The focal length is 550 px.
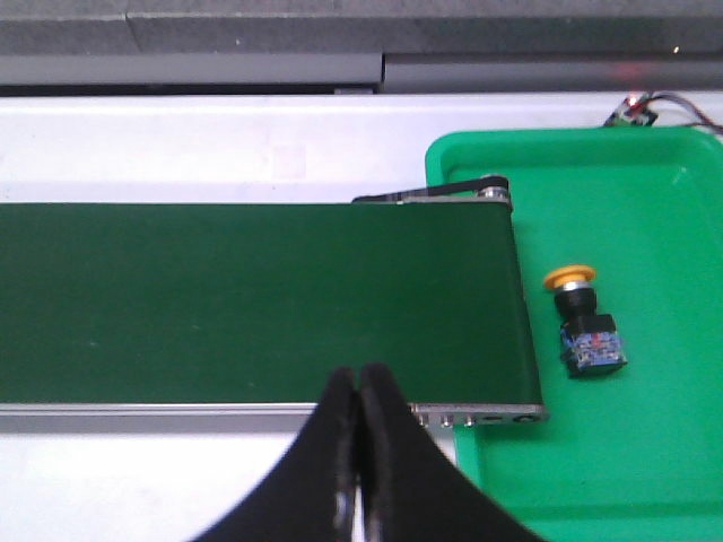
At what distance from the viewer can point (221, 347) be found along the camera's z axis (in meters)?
0.351

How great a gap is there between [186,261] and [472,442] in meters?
0.225

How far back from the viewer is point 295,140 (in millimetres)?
533

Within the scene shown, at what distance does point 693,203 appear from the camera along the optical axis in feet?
1.608

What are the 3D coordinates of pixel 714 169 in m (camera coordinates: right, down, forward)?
(0.304, -0.075, 0.478)

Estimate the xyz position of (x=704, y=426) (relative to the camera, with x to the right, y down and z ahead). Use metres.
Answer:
(0.240, 0.116, 0.388)

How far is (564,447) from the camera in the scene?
38.3cm

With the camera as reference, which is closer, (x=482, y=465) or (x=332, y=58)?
(x=482, y=465)

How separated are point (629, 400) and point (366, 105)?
35.1cm

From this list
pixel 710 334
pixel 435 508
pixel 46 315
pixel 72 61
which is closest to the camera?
pixel 435 508

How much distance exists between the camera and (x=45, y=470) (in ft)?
1.254

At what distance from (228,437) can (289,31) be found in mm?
342

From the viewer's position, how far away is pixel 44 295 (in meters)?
0.370

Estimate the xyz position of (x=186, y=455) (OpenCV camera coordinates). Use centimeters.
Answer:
(-11.8, 13.6, 38.7)

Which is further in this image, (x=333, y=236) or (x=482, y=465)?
(x=333, y=236)

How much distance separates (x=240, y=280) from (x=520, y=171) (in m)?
0.279

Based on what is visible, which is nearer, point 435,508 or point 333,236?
point 435,508

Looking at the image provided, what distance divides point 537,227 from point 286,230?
22.3 centimetres

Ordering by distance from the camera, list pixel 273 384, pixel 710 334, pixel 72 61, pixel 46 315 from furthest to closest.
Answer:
pixel 72 61 → pixel 710 334 → pixel 46 315 → pixel 273 384

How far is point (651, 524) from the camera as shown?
13.07 inches

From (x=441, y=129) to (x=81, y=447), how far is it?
15.85 inches

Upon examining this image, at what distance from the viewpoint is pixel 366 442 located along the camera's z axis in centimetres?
8.9

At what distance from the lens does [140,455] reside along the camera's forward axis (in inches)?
15.24
